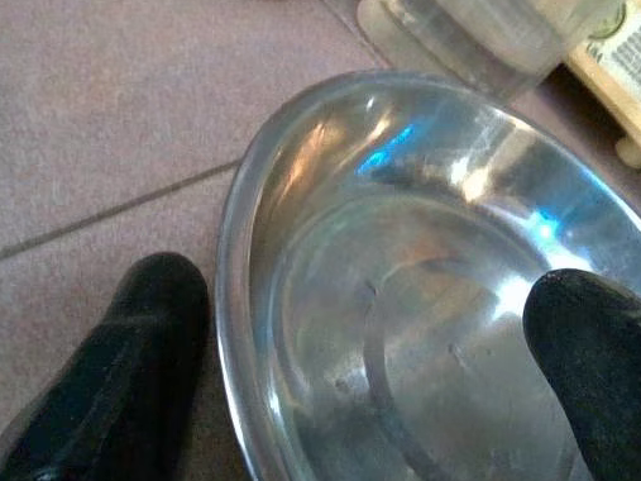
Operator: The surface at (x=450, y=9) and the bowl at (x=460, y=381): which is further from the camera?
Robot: The surface at (x=450, y=9) lies farther out.
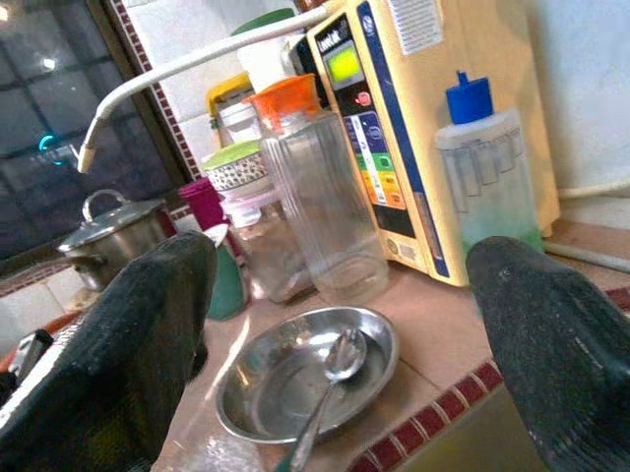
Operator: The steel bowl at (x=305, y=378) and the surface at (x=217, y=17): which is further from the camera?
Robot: The surface at (x=217, y=17) lies farther out.
